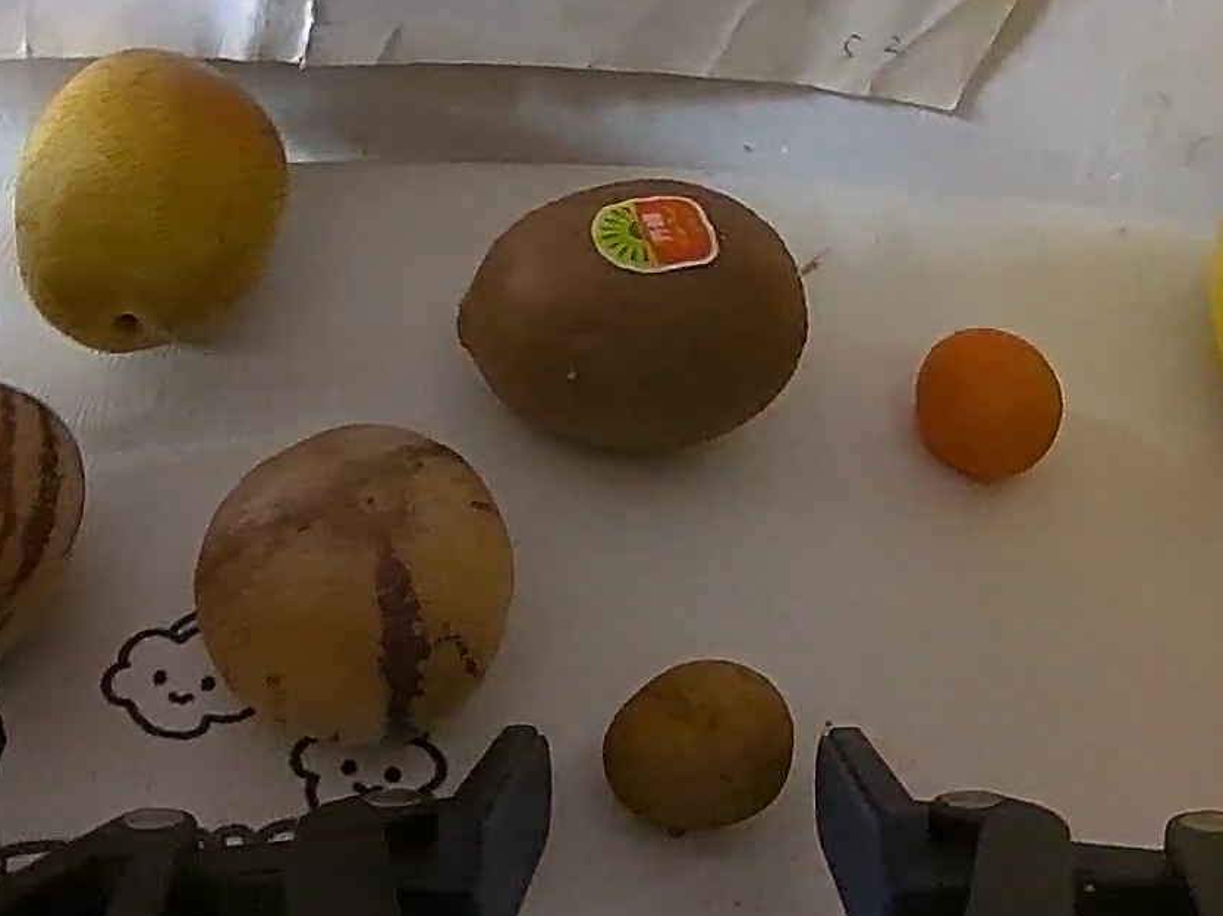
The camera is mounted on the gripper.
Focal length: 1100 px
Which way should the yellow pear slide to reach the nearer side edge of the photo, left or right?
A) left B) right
A)
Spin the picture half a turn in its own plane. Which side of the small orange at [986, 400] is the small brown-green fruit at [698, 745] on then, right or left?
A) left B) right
B)
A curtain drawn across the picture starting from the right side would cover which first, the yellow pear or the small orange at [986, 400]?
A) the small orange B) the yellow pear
A)
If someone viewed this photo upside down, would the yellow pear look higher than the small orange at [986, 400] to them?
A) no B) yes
A)
